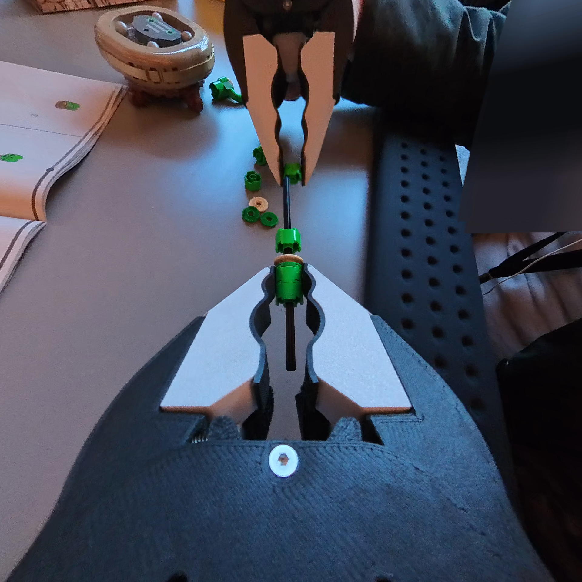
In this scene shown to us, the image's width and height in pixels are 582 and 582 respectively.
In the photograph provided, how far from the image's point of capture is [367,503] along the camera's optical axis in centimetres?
4.4

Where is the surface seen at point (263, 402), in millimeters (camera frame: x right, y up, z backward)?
(-10, -39, -86)

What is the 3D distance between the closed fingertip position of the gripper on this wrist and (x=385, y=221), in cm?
11.9

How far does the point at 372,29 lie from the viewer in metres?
0.239

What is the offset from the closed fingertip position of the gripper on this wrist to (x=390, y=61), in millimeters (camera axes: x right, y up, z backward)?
(104, 224, -101)

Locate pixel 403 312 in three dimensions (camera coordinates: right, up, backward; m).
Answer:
(0.083, -0.016, -0.180)

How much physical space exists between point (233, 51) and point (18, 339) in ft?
0.801

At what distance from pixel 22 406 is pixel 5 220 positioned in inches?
5.31

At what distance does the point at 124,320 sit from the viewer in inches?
6.50

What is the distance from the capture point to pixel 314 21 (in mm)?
179

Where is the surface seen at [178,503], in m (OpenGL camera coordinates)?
(-0.021, -0.039, -0.045)

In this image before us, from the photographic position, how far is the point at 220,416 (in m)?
0.065

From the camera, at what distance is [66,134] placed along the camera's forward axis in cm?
22.1

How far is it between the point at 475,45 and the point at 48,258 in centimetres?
43.4

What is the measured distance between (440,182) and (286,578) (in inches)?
12.30

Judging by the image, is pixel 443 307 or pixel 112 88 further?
pixel 112 88

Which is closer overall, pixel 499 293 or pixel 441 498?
pixel 441 498

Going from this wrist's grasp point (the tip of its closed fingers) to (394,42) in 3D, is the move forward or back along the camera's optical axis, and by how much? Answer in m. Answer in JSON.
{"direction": "forward", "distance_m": 0.091}

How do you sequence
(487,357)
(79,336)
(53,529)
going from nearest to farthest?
1. (53,529)
2. (79,336)
3. (487,357)

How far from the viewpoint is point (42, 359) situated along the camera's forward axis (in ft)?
0.484

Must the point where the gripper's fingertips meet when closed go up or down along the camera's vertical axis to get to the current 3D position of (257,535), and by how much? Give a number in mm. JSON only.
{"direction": "down", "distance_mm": 55}

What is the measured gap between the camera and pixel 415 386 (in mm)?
69

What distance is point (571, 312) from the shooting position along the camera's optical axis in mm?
212

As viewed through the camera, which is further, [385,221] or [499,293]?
[499,293]

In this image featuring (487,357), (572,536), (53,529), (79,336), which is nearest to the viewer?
(53,529)

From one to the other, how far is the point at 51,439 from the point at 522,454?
380mm

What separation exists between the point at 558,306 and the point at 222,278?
0.298m
